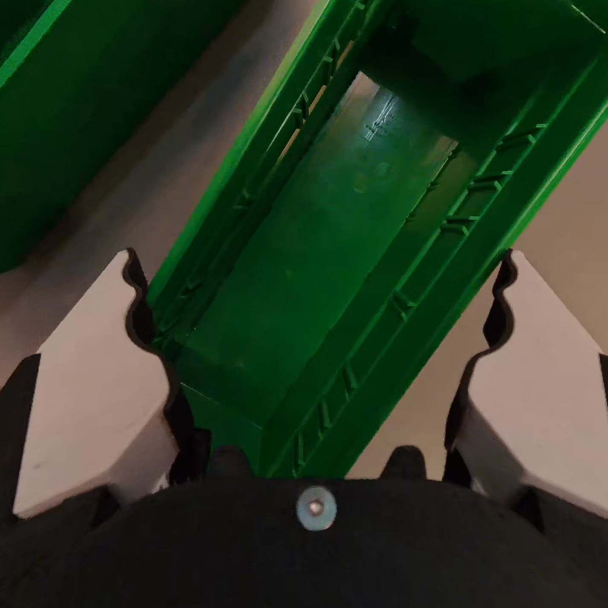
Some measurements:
Prompt: depth of the long bin at column 398, row 170
(Unit: m)
Response: 0.208

Prompt: i need the depth for the spot at column 418, row 410
(Unit: m)
Response: 0.255

Prompt: Is the spot at column 283, row 37 nearer to the camera than the spot at column 366, row 386, or the other way round?
Response: spot at column 366, row 386

